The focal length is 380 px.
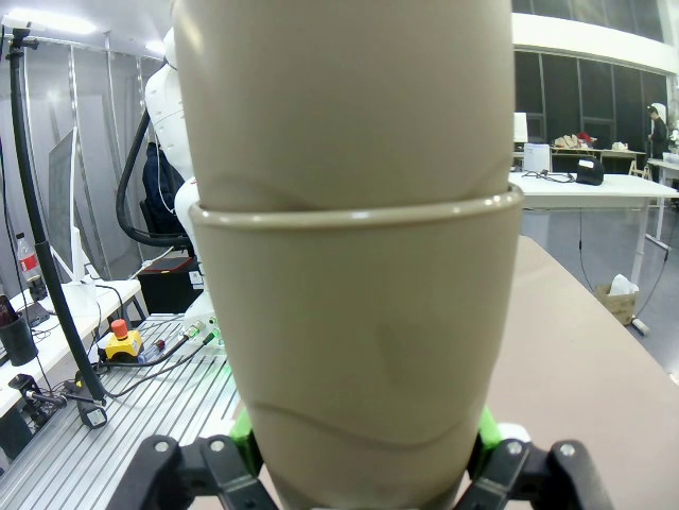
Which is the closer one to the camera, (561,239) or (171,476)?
(171,476)

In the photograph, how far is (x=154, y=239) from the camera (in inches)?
31.57

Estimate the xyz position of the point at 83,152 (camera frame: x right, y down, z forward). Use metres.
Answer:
(-2.644, -1.212, 3.172)

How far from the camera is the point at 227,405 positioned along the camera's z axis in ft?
2.238

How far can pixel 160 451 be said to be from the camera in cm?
7.8

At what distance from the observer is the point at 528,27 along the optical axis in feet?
14.618

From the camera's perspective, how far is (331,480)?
8.3cm

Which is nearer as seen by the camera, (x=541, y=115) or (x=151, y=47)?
(x=151, y=47)

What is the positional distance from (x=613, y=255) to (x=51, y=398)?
157.47 inches

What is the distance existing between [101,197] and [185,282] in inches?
92.04

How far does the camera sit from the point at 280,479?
0.300ft

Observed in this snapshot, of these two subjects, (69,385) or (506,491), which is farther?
(69,385)

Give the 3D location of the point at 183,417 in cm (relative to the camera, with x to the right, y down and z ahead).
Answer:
(-29.8, 28.3, 64.8)

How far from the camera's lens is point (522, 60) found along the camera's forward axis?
15.866 ft

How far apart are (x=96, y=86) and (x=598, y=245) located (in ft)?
18.458

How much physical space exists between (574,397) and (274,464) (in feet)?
1.460

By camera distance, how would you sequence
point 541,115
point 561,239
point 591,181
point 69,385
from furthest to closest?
1. point 541,115
2. point 561,239
3. point 591,181
4. point 69,385

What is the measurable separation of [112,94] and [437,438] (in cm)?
490.7

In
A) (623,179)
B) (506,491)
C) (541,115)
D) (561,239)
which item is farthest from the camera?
(541,115)

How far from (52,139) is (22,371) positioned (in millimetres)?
3186

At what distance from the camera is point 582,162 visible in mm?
1560

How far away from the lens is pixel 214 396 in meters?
0.704

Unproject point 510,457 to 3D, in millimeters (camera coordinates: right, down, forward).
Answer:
(44, 47, 81)
